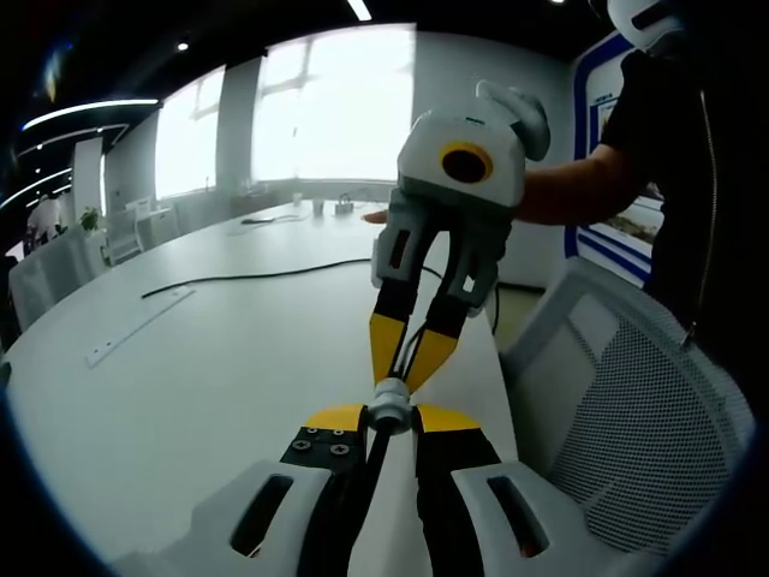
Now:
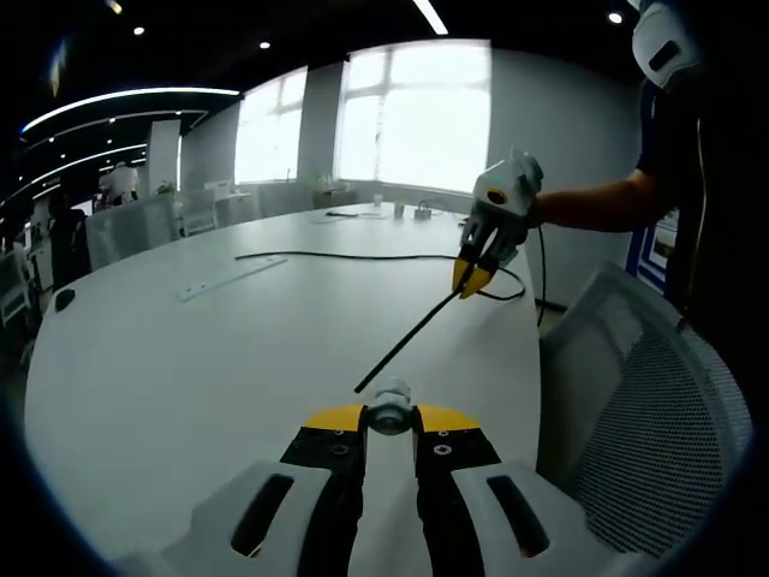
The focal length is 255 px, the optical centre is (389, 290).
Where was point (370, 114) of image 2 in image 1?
[288, 109]
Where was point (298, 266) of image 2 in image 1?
[211, 294]
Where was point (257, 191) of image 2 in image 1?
[175, 206]
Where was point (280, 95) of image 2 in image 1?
[198, 99]
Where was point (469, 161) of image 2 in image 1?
[391, 148]
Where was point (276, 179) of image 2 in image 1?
[196, 189]
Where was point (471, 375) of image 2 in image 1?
hidden
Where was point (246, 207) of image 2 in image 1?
[168, 224]
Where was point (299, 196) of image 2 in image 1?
[218, 205]
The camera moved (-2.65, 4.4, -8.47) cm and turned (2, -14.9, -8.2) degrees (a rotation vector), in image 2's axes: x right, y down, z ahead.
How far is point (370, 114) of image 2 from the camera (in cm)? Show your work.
In image 1: (288, 109)
Lens distortion: too large to triangulate
Depth ≈ 238.6 cm
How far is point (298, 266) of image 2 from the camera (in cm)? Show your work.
In image 1: (211, 294)
Lens distortion: too large to triangulate
Depth ≈ 56.1 cm
